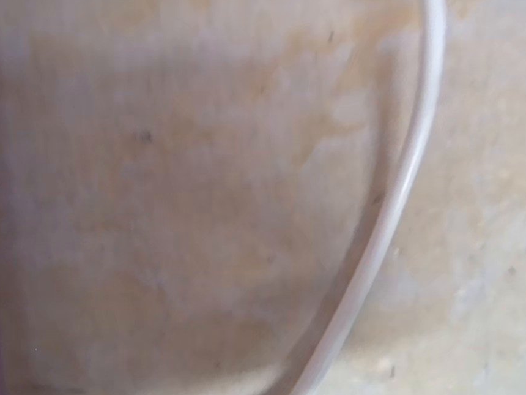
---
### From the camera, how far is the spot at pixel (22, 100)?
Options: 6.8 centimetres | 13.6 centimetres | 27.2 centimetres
13.6 centimetres

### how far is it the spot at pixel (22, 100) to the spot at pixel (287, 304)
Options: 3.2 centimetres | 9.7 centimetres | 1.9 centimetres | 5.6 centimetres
9.7 centimetres

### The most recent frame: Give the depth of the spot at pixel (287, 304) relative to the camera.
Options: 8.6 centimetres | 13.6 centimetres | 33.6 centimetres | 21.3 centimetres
13.6 centimetres

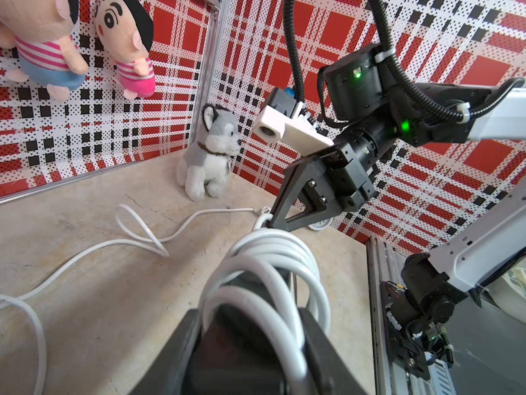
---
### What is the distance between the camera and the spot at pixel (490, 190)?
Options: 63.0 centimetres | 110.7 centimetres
63.0 centimetres

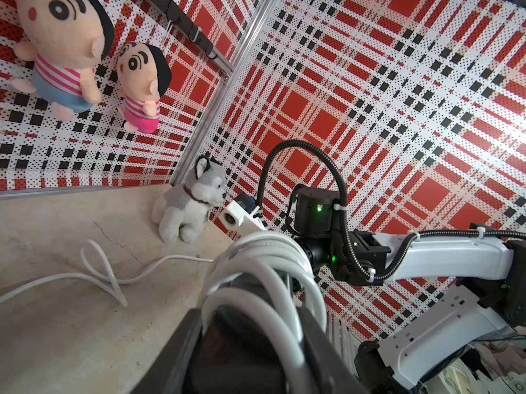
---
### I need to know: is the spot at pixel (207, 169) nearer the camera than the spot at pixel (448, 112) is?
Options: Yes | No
Yes

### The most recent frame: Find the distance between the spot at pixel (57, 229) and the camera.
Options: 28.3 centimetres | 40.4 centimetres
40.4 centimetres

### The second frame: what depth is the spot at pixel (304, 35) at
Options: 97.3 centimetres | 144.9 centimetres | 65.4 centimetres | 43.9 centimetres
65.4 centimetres

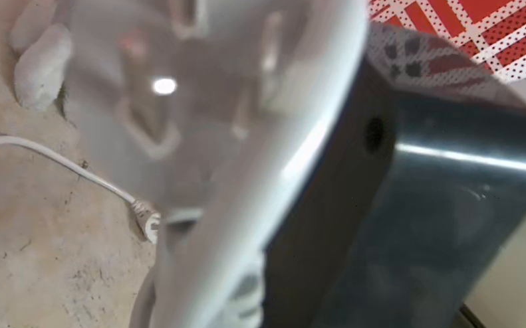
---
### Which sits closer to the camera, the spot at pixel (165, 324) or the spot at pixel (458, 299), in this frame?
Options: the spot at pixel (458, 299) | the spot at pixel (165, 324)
the spot at pixel (165, 324)

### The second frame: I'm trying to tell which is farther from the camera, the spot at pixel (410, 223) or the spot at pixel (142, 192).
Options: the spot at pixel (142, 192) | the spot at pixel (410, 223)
the spot at pixel (410, 223)

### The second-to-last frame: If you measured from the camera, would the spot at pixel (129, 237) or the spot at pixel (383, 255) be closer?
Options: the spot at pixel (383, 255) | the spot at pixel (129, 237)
the spot at pixel (383, 255)

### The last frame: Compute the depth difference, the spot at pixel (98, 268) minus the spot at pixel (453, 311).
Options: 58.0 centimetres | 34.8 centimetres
34.8 centimetres

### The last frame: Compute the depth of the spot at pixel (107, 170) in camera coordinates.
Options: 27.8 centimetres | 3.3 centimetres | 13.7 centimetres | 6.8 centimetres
6.8 centimetres

